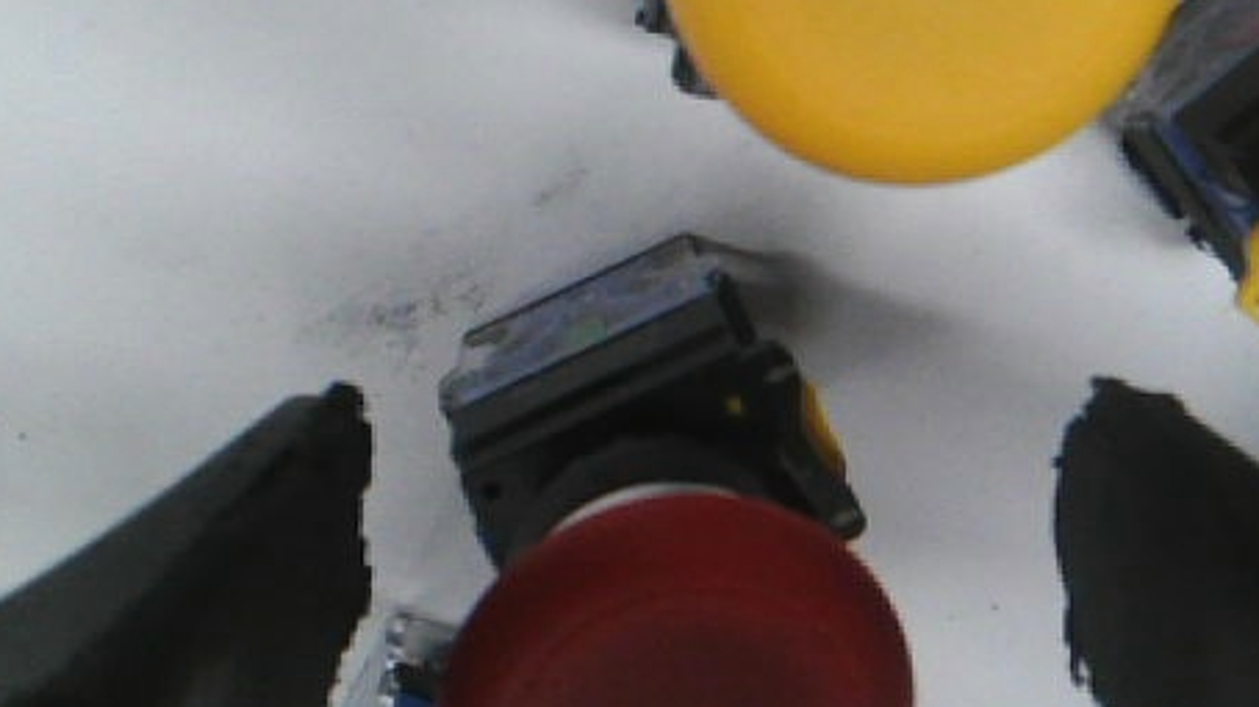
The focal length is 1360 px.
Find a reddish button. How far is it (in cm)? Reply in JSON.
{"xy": [678, 697], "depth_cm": 10.5}
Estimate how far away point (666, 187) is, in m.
0.176
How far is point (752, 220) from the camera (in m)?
0.178
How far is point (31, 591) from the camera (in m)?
0.084
